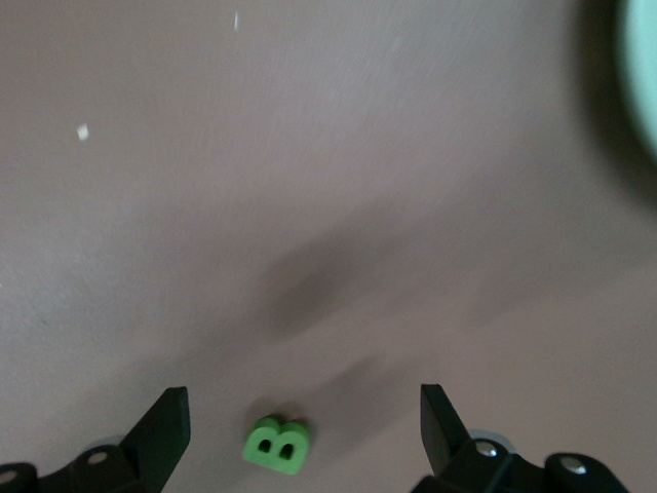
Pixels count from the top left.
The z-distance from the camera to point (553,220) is 19.7 cm.
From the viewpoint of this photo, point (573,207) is 19.6 cm away.
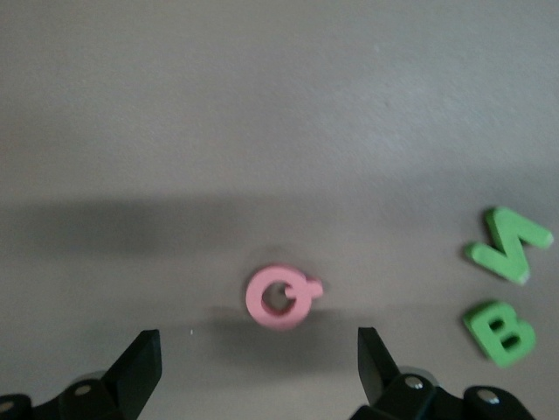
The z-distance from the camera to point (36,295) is 18.0 cm.
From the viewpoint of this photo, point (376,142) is 16.7 cm away.
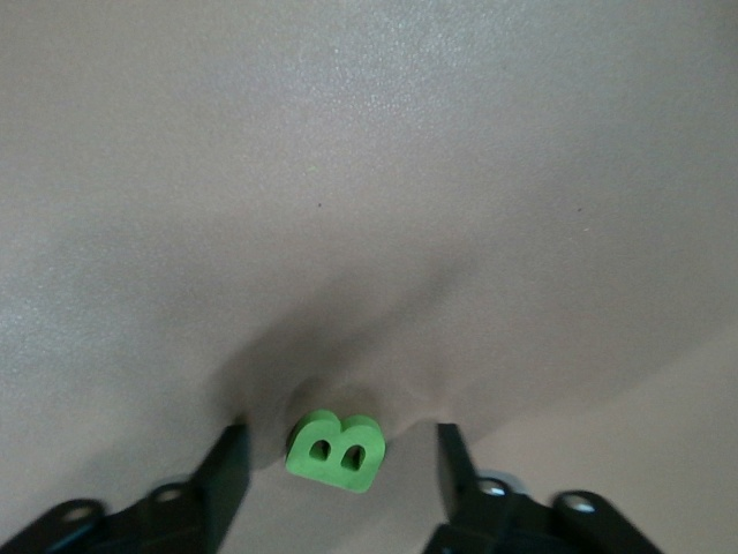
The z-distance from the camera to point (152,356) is 14.2 cm.
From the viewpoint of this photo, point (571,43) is 13.9 cm away.
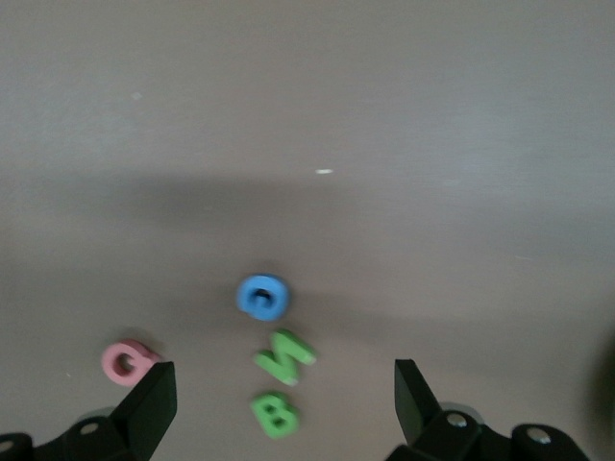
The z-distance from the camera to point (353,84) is 23.3 cm.
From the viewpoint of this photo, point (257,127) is 24.1 cm away.
